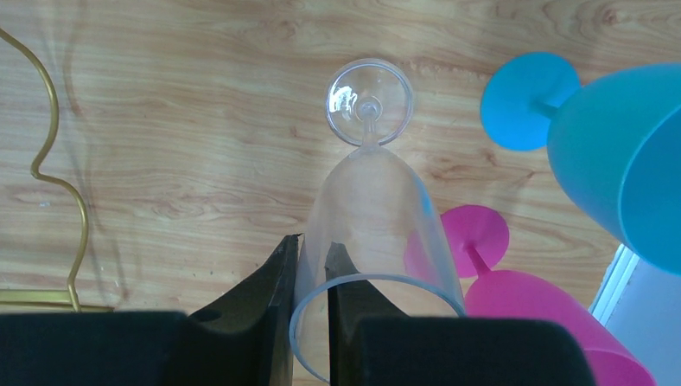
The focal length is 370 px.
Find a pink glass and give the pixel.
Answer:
(529, 308)

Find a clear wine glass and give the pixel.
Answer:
(373,196)

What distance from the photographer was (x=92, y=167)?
1.014ft

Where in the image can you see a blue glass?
(624, 152)

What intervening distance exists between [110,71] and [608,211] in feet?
1.072

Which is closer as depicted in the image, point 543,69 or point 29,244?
point 543,69

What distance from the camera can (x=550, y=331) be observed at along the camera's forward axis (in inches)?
1.28

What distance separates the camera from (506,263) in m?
0.346

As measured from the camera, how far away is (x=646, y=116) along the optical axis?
13.6 cm

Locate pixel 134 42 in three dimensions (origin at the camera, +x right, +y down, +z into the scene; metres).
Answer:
(-0.153, -0.111, 0.269)

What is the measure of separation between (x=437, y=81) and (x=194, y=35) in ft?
0.602

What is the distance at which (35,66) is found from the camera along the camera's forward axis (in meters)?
0.276

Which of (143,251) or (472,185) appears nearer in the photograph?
(472,185)

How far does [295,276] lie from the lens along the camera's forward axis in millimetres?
108

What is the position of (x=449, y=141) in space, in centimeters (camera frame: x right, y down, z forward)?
(8.7, -4.1, 30.0)

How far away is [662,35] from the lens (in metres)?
0.268

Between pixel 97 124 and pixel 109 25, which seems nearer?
pixel 109 25

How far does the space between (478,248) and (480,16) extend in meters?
0.190

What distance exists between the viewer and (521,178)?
12.29 inches

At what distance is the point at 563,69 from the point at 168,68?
295 mm
